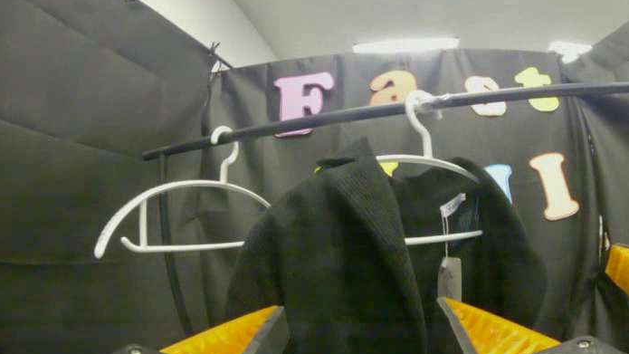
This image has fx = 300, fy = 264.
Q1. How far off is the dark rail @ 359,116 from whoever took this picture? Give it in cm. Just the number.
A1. 36.2

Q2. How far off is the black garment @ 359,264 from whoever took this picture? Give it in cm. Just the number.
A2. 21.0

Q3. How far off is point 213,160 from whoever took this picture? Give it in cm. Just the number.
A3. 121.2

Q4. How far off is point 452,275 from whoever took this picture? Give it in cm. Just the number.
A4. 30.9

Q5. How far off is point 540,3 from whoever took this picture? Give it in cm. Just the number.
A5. 142.3

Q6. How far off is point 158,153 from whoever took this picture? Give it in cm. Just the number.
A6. 49.4

